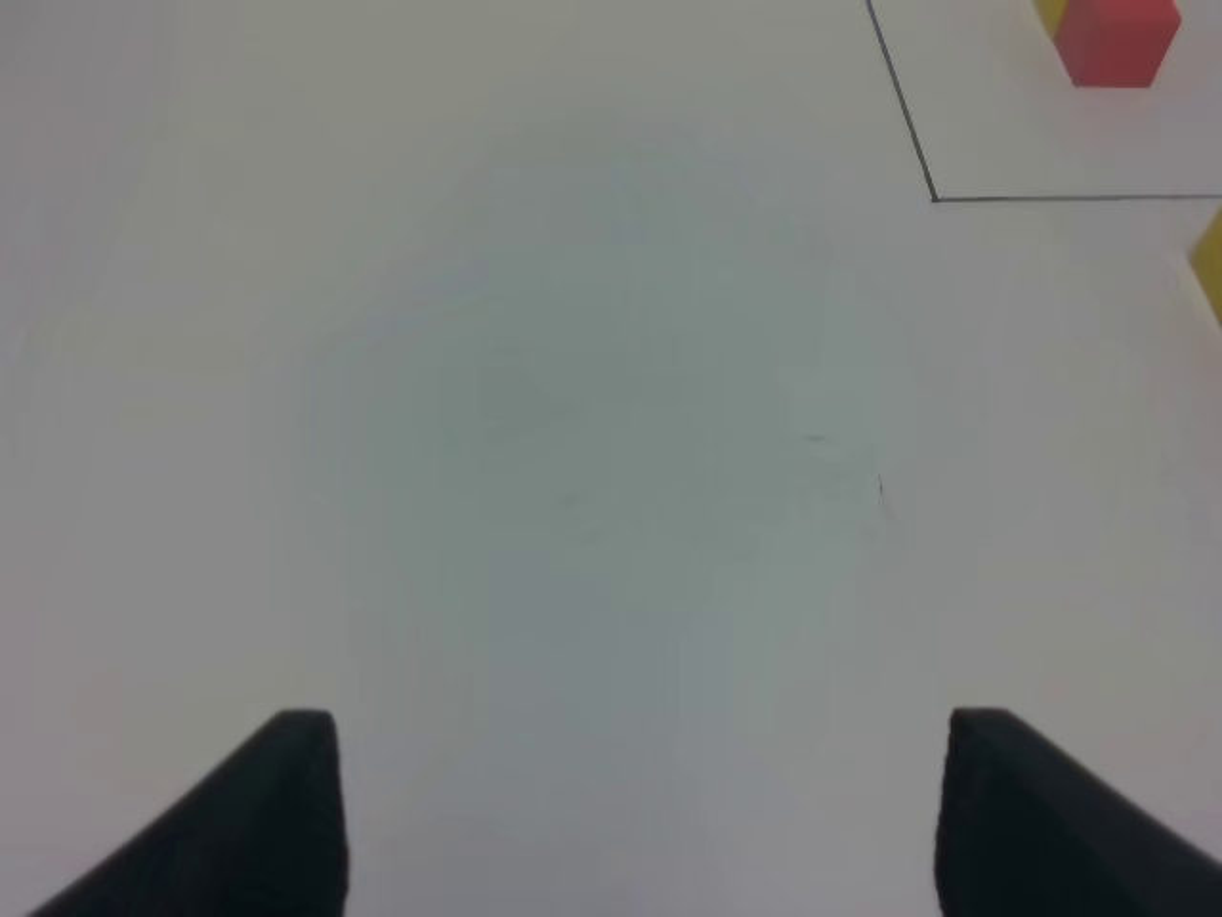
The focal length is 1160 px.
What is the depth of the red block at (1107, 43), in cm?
52.4
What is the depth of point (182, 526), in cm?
40.1
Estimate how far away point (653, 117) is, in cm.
53.7
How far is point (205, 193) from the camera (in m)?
0.497
